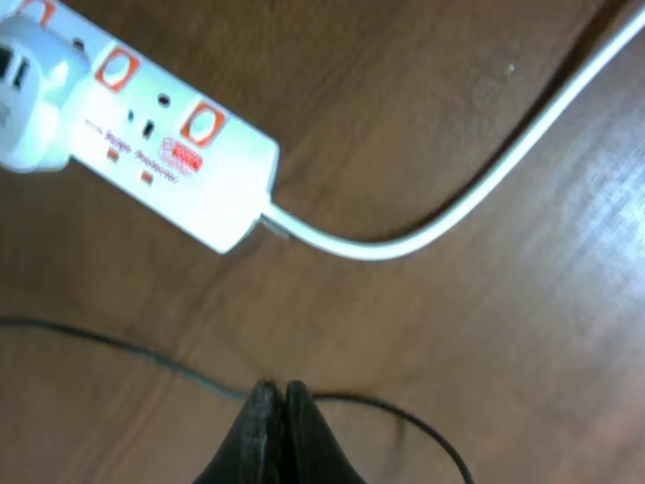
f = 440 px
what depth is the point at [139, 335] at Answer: around 26.9 cm
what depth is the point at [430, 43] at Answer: around 23.7 cm
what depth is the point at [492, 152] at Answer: around 24.5 cm
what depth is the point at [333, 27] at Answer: around 23.7 cm
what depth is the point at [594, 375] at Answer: around 26.3 cm
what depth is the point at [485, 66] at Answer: around 23.8 cm
